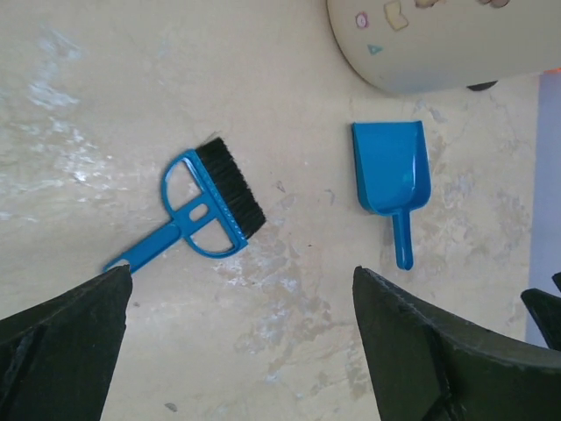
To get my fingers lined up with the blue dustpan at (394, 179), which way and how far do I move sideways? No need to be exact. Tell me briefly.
177 millimetres to the right, more or less.

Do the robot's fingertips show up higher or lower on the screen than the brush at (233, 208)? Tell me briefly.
The robot's fingertips are lower in the camera image.

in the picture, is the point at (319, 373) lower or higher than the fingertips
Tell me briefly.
In the picture, the point at (319, 373) appears lower than the fingertips.

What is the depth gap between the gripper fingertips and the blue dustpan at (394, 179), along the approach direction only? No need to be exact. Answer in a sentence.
That'd be 271 millimetres.

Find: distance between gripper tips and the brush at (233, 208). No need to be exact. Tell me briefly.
Something like 218 millimetres.

